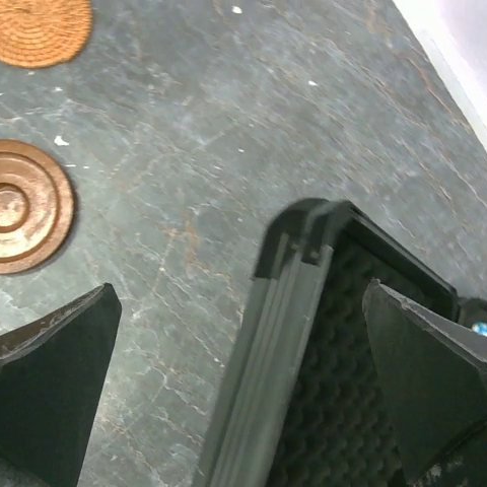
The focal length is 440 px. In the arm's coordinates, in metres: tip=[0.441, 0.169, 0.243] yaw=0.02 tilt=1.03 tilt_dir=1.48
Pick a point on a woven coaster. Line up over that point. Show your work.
Woven coaster: at (30, 32)
Going straight down, the gripper lands at: (192, 299)
Offset right in the image ≈ -0.143 m
Offset up in the image ≈ 0.225 m
Image right, in the arm's axes = (cos(yaw), sin(yaw)) = (cos(0.02), sin(0.02)) = (1.000, 0.020)
Image up, in the arm's axes = (-sin(yaw), cos(yaw)) = (-0.020, 1.000)
Move = offset right × image right + offset up × image up = -0.143 × (1.000, 0.020) + 0.225 × (-0.020, 1.000) = (-0.147, 0.222) m
Goal = tip + move = (0.441, 0.169) + (-0.147, 0.222) = (0.294, 0.391) m
Length of the move = √((-0.147)² + 0.222²) = 0.266 m
Lined up already (within 0.02 m)? 0.266 ≥ 0.02, so no
